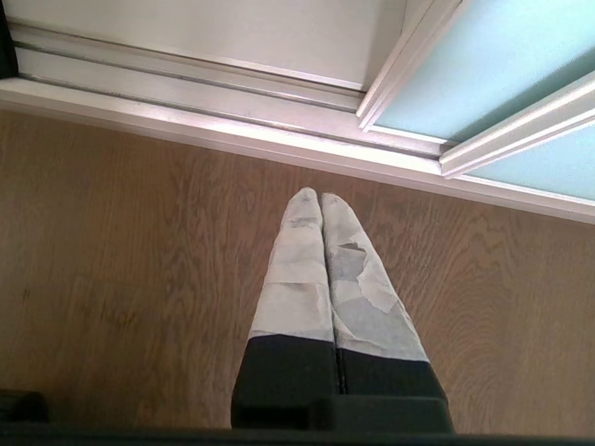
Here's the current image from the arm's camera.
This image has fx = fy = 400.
The distance between the camera and the spot at x=416, y=65 comes out to 34.4 cm.
The range offset of the track at x=192, y=106 beyond the sliding wardrobe door at x=502, y=68 is 21.0 cm.
The camera is separated from the spot at x=549, y=310 by 64.4 cm.
Relative to the camera, the spot at x=498, y=104 sits at a depth of 40.1 cm.
